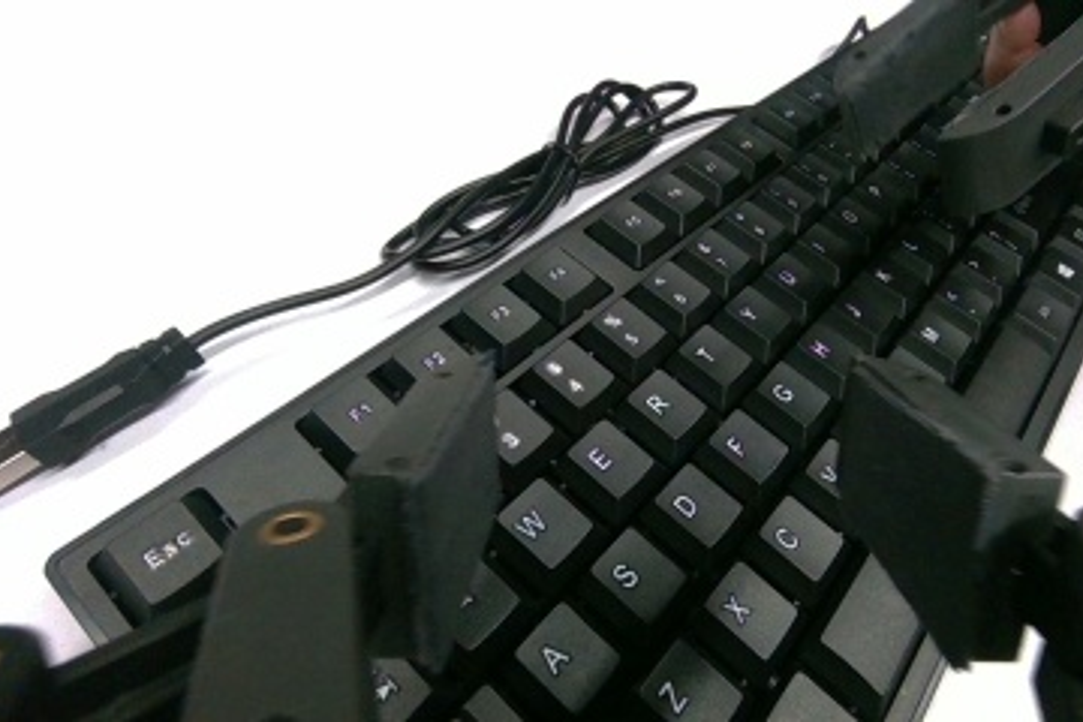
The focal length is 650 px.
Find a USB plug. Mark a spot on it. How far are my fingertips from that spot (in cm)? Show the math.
Where the fingertips would meet: at (673, 398), depth ≈ 11.2 cm
USB plug: at (79, 413), depth ≈ 13.0 cm
Forward = object depth − fingertip depth = 13.0 − 11.2 = 1.8 cm
Right of the fingertips ≈ -11.7 cm
Down from the fingertips ≈ 0.4 cm
Distance = √(forward² + right² + down²) = √(1.8² + (-11.7)² + 0.4²) = 11.8 cm
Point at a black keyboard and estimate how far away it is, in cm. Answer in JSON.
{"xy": [681, 600], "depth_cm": 11.7}
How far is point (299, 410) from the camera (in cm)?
12.8
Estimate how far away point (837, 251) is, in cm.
18.1
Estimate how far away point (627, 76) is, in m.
0.26
